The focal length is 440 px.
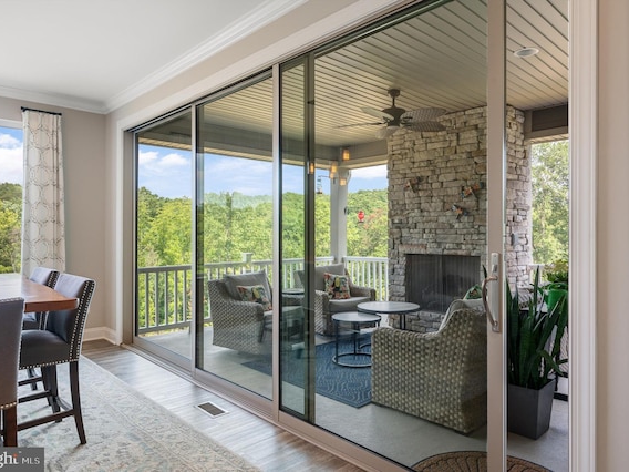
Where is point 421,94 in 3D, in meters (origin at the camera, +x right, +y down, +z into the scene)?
(0.52, -0.68, 2.13)

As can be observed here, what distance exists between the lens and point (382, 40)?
236cm

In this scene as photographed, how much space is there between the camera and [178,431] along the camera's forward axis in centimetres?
280

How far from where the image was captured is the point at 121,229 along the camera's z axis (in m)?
5.04

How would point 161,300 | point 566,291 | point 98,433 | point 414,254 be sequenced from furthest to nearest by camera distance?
point 161,300, point 98,433, point 414,254, point 566,291

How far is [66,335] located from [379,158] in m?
2.03

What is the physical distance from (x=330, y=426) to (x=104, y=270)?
13.0 feet

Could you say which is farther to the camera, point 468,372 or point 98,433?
point 98,433

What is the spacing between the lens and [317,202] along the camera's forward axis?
275 centimetres

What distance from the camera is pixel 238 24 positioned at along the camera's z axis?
324cm

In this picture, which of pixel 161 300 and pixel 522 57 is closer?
pixel 522 57

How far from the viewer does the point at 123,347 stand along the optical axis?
4945 millimetres

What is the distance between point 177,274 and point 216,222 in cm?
111

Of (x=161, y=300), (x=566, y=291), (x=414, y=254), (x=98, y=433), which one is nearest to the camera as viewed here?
(x=566, y=291)

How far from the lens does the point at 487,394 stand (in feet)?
6.19

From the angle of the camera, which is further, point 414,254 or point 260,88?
point 260,88

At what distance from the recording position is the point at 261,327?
3.22 m

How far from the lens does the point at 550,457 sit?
5.81 feet

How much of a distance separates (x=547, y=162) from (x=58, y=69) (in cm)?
441

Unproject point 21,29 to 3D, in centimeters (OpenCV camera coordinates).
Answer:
(-222, -157, 340)

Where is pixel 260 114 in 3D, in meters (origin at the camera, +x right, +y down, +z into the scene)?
(-0.39, -0.89, 3.25)

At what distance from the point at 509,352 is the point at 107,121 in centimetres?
527

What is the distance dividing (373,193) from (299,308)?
98 cm
